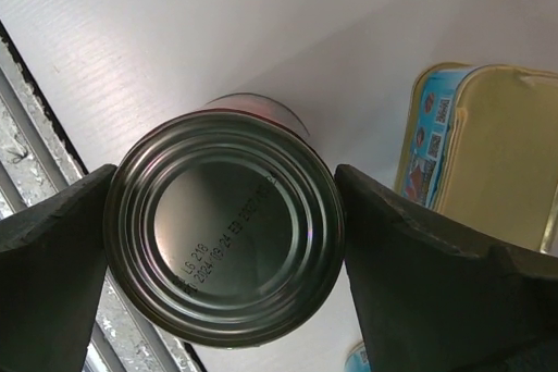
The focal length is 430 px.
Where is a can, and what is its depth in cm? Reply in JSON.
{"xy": [223, 217], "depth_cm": 12.3}
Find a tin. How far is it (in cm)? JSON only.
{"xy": [356, 367], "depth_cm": 22.4}
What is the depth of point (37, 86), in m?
0.237
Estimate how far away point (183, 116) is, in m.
0.122
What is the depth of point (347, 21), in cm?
21.7
